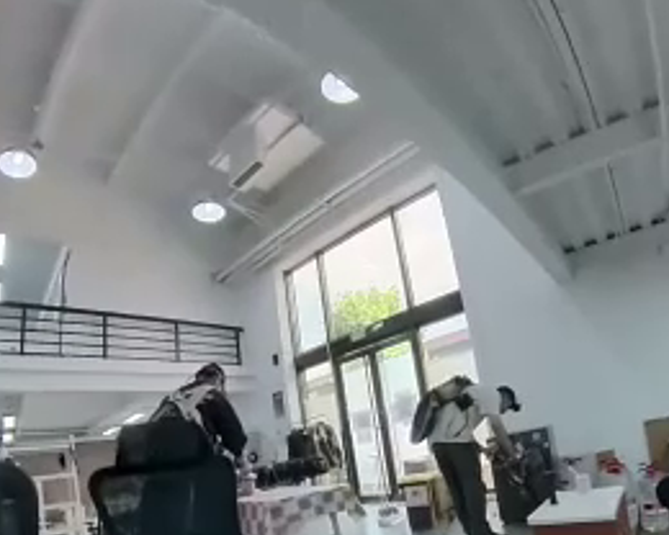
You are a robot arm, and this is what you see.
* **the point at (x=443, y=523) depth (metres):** 3.26
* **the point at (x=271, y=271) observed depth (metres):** 7.61
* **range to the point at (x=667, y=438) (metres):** 2.69
